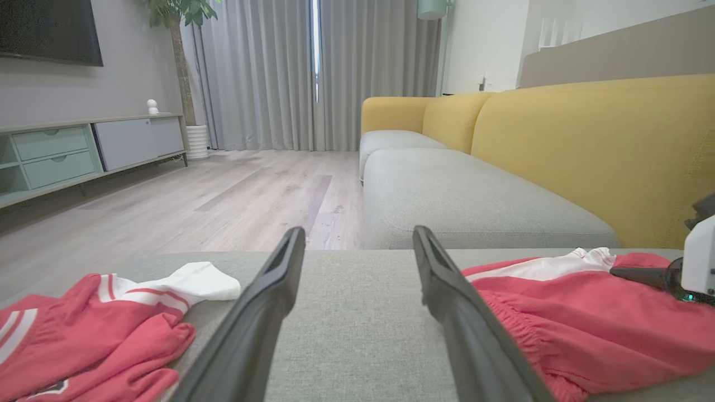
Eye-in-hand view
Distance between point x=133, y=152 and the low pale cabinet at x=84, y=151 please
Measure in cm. about 37.8 centimetres
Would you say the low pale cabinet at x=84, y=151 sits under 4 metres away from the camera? yes
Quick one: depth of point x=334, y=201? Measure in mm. about 1750 millimetres
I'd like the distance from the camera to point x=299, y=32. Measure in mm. about 3158 millimetres
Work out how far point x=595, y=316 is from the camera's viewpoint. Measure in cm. about 20.1 centimetres
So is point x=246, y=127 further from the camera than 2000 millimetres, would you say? yes
